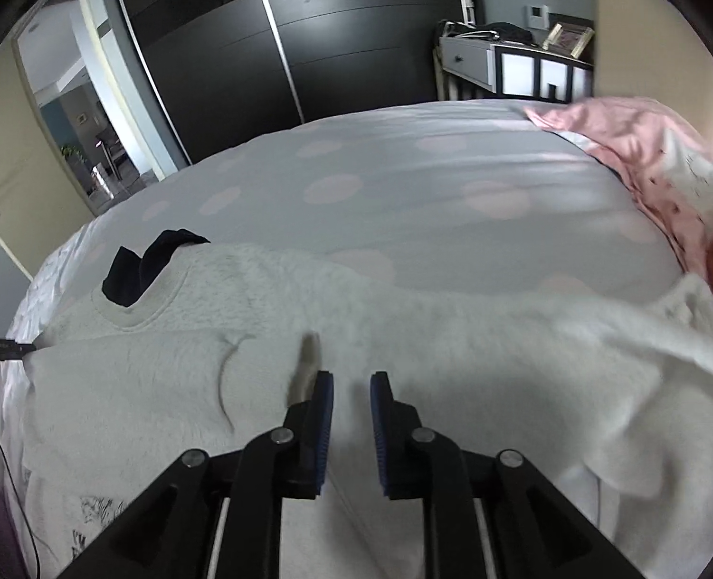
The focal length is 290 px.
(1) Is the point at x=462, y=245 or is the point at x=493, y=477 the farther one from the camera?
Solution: point at x=462, y=245
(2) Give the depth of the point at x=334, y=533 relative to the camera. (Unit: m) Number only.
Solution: 0.120
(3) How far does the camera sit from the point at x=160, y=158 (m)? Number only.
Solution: 1.267
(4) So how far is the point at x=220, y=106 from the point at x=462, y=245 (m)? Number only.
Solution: 1.542
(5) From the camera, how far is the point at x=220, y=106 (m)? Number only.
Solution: 1.185
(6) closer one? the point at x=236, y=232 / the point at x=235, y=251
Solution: point at x=235, y=251
